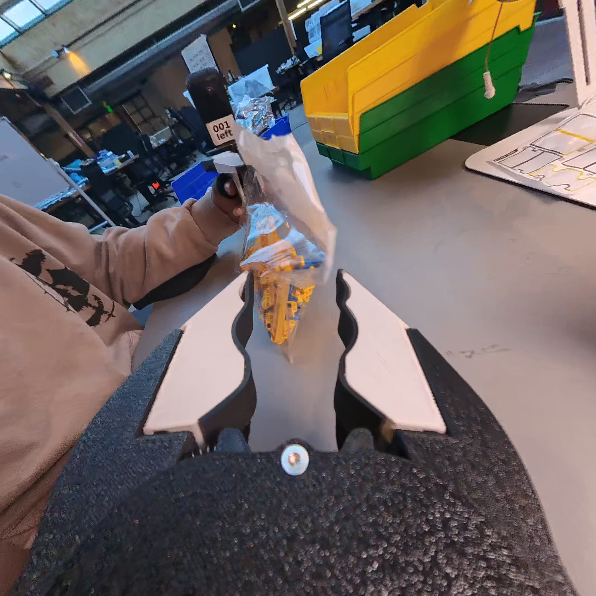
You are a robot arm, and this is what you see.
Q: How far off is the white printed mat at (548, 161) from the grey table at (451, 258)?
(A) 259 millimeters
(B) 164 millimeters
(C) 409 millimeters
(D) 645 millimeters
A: B
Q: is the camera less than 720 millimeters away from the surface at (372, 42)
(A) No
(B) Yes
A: B
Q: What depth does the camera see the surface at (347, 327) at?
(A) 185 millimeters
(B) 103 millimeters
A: B
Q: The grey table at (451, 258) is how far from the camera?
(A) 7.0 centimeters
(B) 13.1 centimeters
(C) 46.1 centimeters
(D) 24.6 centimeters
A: D
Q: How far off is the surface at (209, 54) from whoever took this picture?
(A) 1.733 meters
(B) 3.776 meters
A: A
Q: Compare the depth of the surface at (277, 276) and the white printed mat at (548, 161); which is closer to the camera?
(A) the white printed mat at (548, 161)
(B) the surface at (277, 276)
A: B
